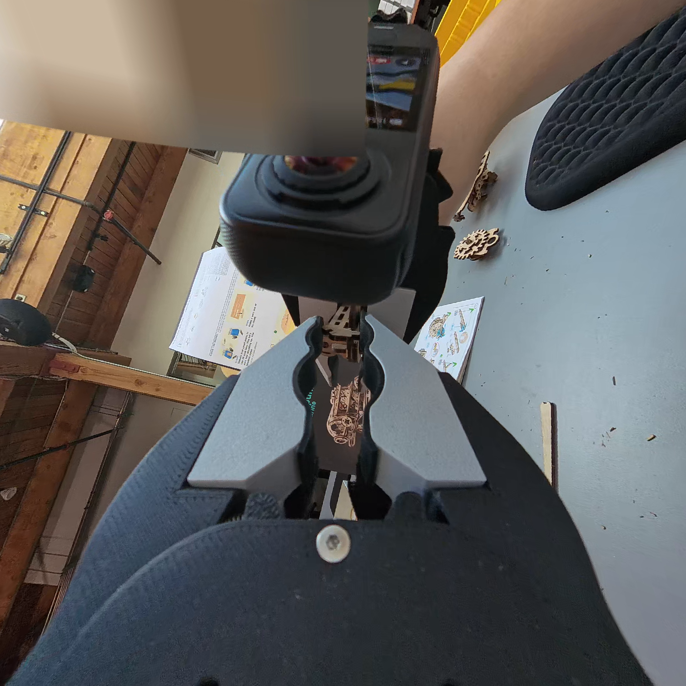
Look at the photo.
Prompt: How far would I have to move to get from the surface at (657, 59) to the table at (593, 334) in a straight line (meters)? Round it.
Response: 0.19 m.

Prompt: How far away from the viewer does the surface at (94, 304) sit (meters)? Round it.
Response: 3.60 m.

Prompt: How much distance separates the camera from the surface at (657, 59) (meters)? Round it.
Response: 0.20 m.

Prompt: Range to the table at (593, 334) (meters)? Round it.
Response: 0.20 m.

